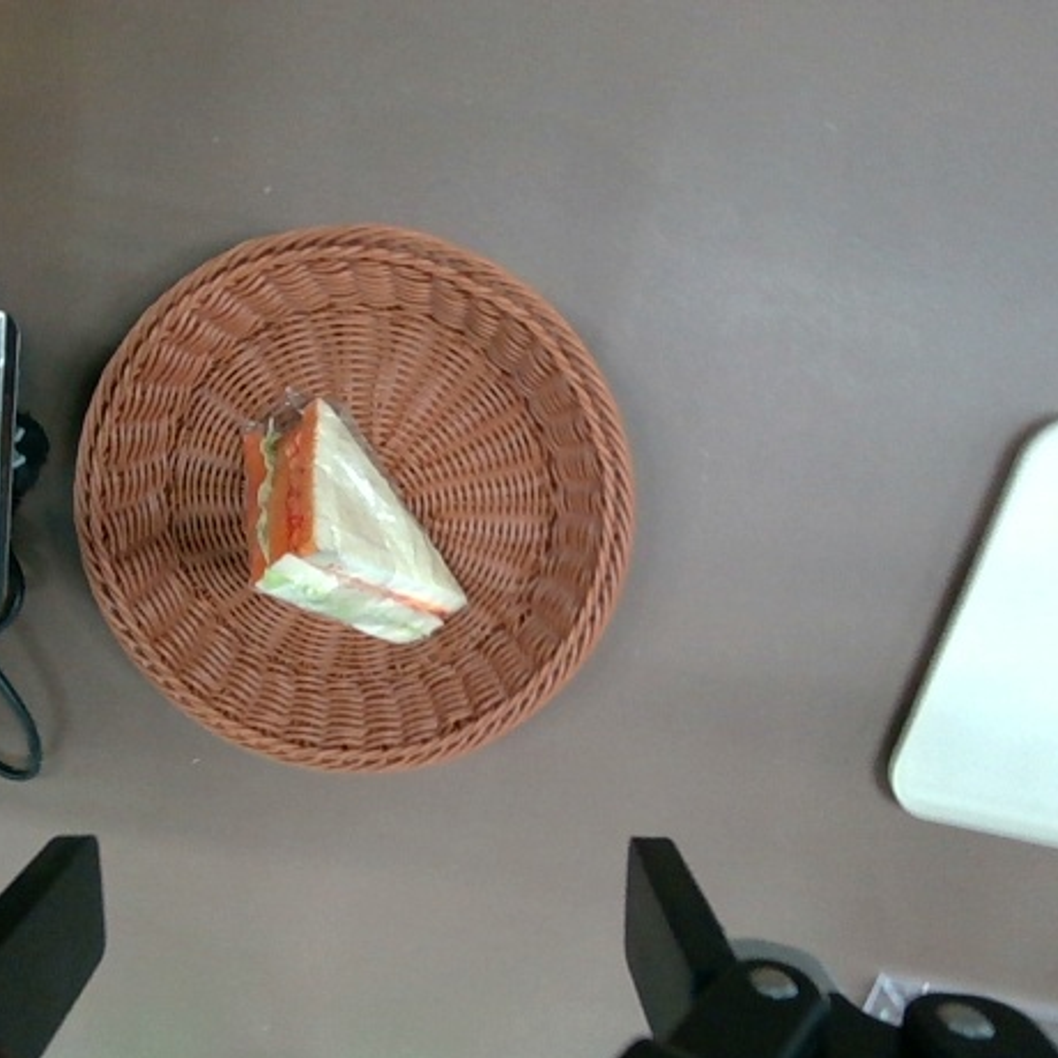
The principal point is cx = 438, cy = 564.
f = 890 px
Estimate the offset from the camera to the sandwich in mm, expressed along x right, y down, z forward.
(-42, -14, 414)
